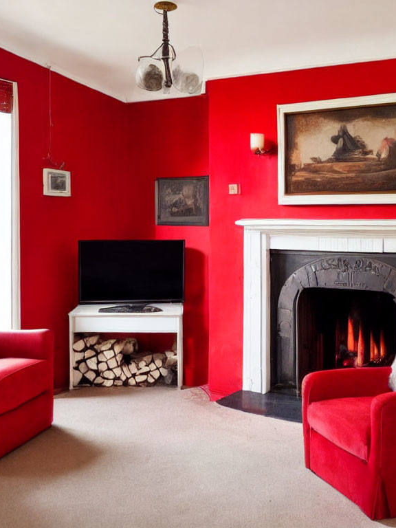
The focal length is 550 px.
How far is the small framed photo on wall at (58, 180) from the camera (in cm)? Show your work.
Endpoints: (42, 182), (70, 182)
Actual size ≈ 21.5 cm
Size in the image = 70 - 42 = 28 px
Depth = focal length * actual size / size in the image = 550 * 21.5 / 28 = 422.3 cm
